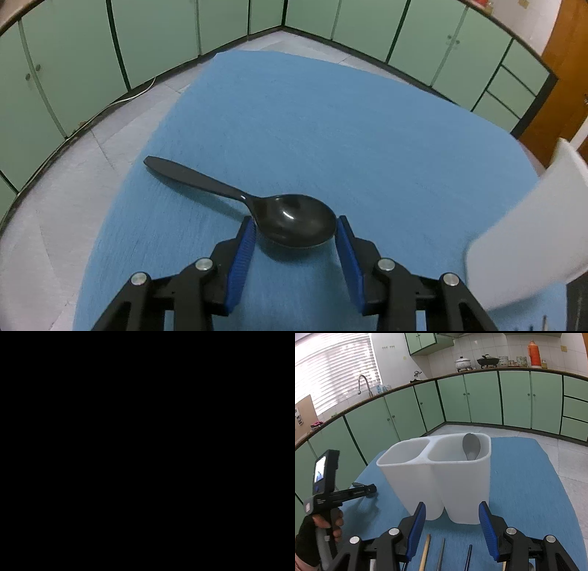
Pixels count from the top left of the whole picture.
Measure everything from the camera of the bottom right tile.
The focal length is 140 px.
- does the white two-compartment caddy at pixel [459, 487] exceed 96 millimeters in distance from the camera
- yep
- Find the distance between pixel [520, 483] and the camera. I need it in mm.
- Its depth is about 233 millimeters.
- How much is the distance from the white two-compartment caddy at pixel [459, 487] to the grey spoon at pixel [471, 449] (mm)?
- I'd say 59 millimeters.
